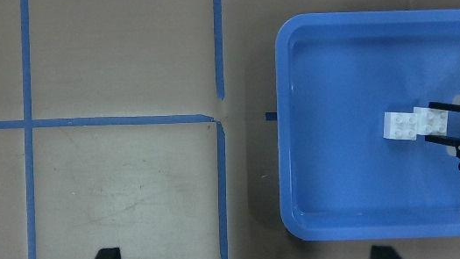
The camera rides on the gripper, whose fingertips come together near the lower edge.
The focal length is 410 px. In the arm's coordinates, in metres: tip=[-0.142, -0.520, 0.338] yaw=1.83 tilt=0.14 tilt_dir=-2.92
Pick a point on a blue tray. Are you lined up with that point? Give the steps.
Blue tray: at (349, 68)
Spot straight below the gripper: (227, 158)
Offset right in the picture ≈ 0.153 m
Offset up in the picture ≈ 0.110 m
Picture right, in the arm's axes = (cos(yaw), sin(yaw)) = (cos(1.83), sin(1.83)) = (-0.256, 0.967)
Picture up, in the arm's axes = (-sin(yaw), cos(yaw)) = (-0.967, -0.256)
Move = offset right × picture right + offset up × picture up = 0.153 × (-0.256, 0.967) + 0.110 × (-0.967, -0.256) = (-0.146, 0.120) m
New position = tip + move = (-0.142, -0.520) + (-0.146, 0.120) = (-0.288, -0.400) m
Length of the move = √((-0.146)² + 0.120²) = 0.189 m
Lined up (within 0.02 m)? 0.189 ≥ 0.02, so no
